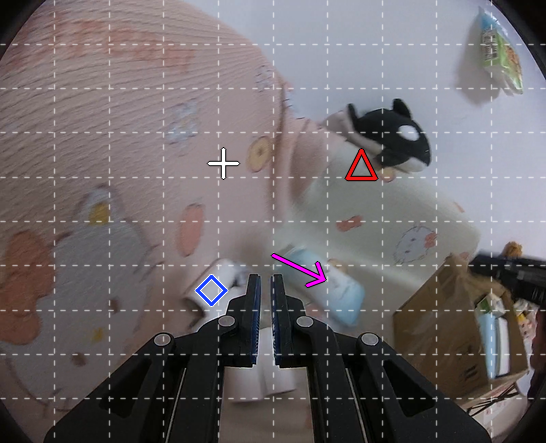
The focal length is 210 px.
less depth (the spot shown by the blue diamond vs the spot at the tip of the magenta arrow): The spot shown by the blue diamond
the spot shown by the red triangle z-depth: 0.38 metres
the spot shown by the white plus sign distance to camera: 0.29 metres
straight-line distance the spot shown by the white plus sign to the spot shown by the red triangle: 0.27 metres
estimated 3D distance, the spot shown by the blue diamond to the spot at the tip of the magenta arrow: 0.20 metres
